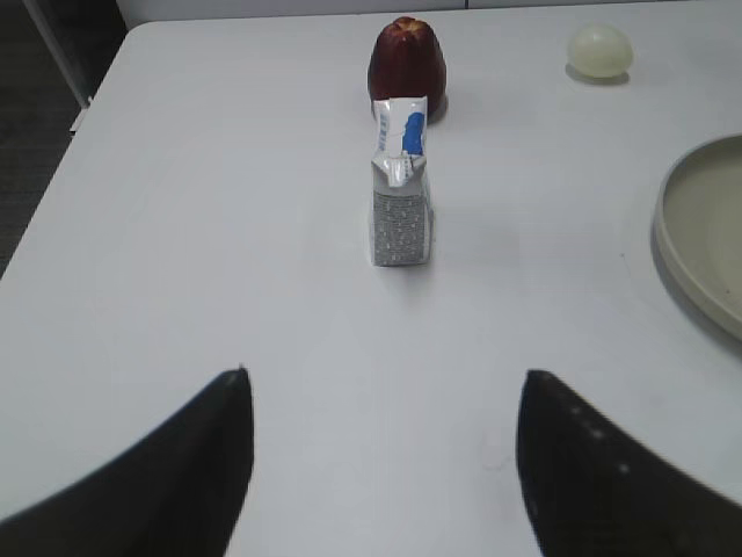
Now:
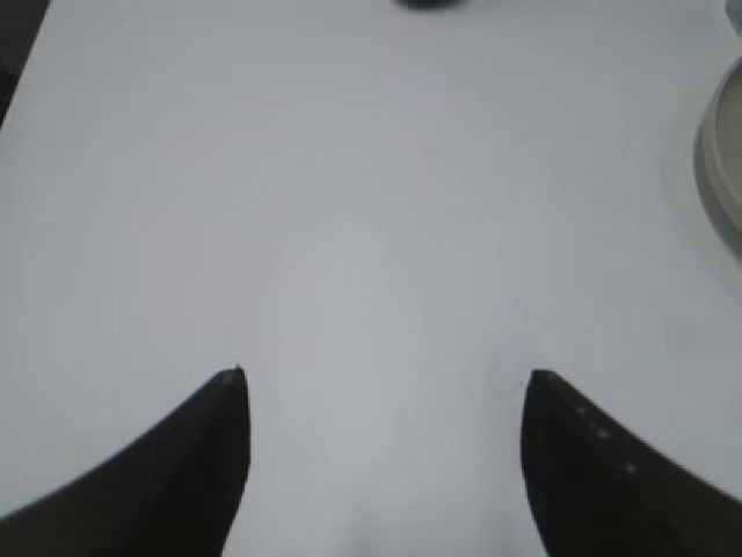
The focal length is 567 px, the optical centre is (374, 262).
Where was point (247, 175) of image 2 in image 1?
[237, 254]
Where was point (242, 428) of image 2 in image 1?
on the gripper
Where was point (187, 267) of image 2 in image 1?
[179, 339]
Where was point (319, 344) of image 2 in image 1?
[306, 406]
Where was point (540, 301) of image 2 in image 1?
[513, 359]
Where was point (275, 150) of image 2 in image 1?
[263, 231]
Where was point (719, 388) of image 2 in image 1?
[684, 434]
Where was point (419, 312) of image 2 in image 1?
[400, 373]
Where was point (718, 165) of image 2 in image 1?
[660, 232]
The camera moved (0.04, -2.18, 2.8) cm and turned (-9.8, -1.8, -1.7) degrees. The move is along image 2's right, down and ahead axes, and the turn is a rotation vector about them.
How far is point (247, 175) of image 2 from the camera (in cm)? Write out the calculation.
Same point in image 1: (237, 254)
Lens distortion: small
Without the rotation = (237, 254) rotated by (9.8, 1.8, 1.7) degrees = (255, 152)
Disparity in y = 152 - 175 = -23 px
Pixels from centre = 152 - 262 = -110 px
Depth = (focal length * move down - pixels from centre * move ahead) / disparity = (567 * (-2.18) - (-110) * 2.8) / (-23) = (-1236.06 - (-308)) / (-23) = -928.06 / (-23) = 40.4 cm
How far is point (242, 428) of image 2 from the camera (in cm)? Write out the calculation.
Same point in image 1: it moves with the camera, so can't triangulate
Depth by eye ≈ 11.3 cm
